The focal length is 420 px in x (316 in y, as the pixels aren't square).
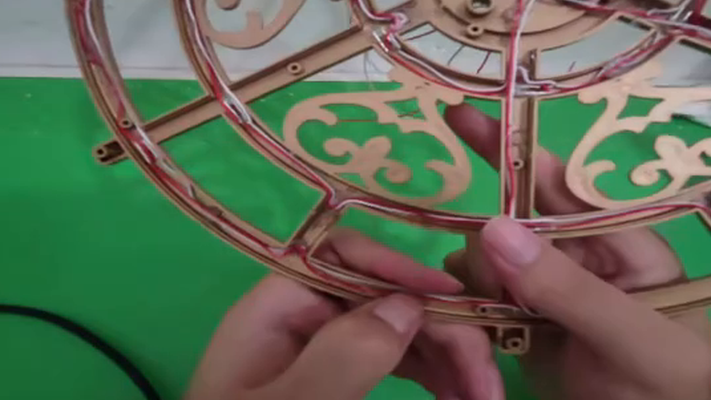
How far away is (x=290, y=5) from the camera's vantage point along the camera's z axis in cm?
11.7

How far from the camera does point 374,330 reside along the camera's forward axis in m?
0.097

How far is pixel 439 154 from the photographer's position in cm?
11.4

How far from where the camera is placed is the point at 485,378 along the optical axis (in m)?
0.111

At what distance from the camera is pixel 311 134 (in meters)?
0.119

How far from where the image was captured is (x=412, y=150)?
0.379 feet

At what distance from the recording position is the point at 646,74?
105mm

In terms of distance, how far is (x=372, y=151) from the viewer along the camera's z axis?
0.384ft

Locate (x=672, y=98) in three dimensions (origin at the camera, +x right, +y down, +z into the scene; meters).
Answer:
(0.084, -0.036, 0.104)

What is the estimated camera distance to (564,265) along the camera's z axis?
10.4 cm
